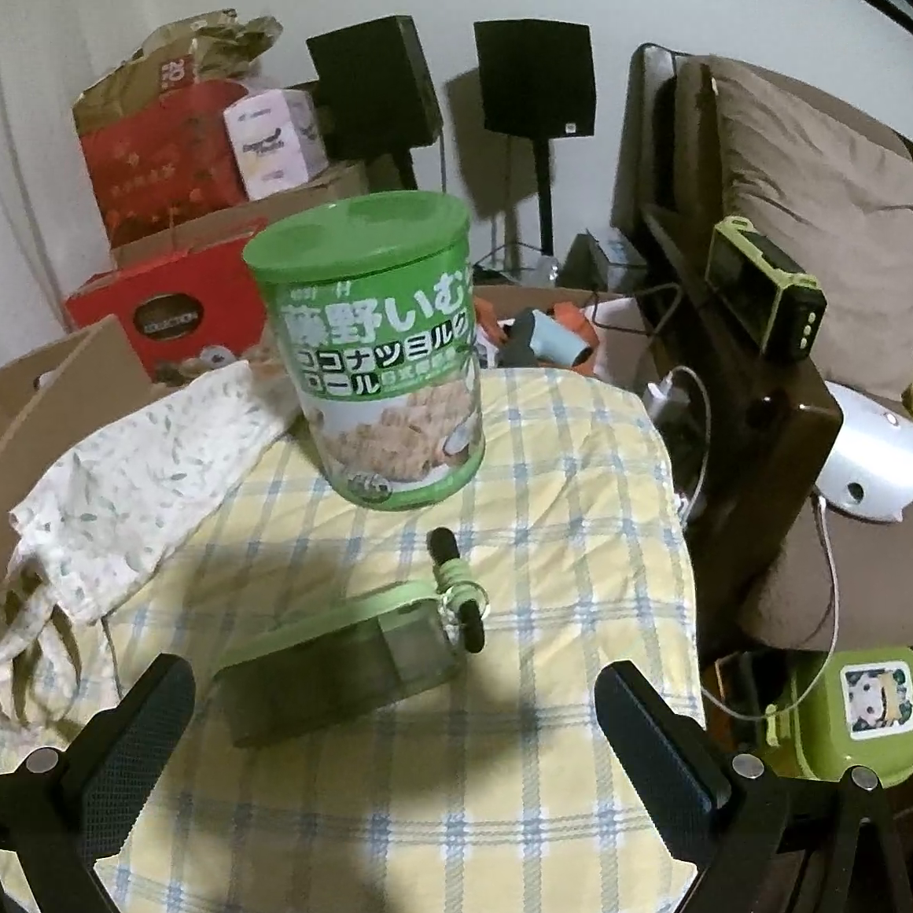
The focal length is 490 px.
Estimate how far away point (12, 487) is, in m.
0.233
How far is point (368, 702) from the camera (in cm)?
18.4
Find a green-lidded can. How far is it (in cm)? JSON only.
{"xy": [366, 282], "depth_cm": 16.3}
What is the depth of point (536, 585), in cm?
22.0
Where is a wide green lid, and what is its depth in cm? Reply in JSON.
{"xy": [374, 233], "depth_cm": 16.5}
